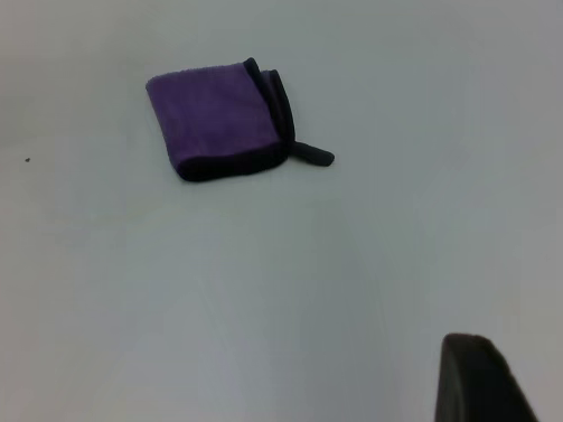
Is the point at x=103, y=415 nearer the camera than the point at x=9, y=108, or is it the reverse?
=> The point at x=103, y=415, by the look of it.
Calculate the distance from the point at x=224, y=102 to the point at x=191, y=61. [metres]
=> Straight line: 0.071 m.
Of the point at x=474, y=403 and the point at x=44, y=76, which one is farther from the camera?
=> Looks like the point at x=44, y=76.
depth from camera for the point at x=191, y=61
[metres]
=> Maybe 0.639 m.
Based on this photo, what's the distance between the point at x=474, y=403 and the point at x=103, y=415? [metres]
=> Best guess: 0.411 m.
